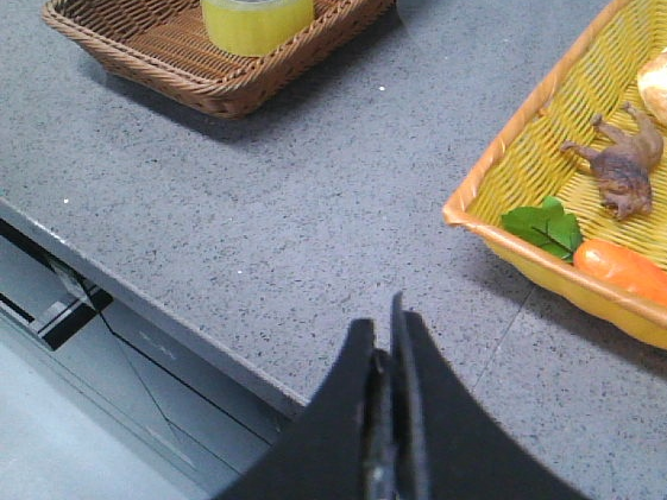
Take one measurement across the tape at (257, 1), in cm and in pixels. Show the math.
Physical size ≈ 10.5 cm
Edge pixels: (202, 10), (312, 4)
Size in the image = sqrt((312 - 202)^2 + (10 - 4)^2) = 110 px
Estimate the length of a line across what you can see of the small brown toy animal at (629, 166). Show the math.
Physical size ≈ 7.1 cm
Edge pixels: (593, 118), (652, 195)
Size in the image = sqrt((652 - 593)^2 + (195 - 118)^2) = 97 px
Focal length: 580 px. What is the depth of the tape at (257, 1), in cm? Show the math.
Distance from the camera = focal length * physical size / size in the image = 580 * 10.5 / 110 = 55.4 cm
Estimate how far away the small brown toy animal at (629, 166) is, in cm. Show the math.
Distance from the camera = focal length * physical size / size in the image = 580 * 7.1 / 97 = 42.5 cm
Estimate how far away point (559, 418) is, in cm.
33.5
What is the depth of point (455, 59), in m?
0.595
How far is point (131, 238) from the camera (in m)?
0.433
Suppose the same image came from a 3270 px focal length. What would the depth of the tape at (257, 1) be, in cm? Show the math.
Distance from the camera = focal length * physical size / size in the image = 3270 * 10.5 / 110 = 312.1 cm
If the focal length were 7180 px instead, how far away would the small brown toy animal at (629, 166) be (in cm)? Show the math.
Distance from the camera = focal length * physical size / size in the image = 7180 * 7.1 / 97 = 525.5 cm
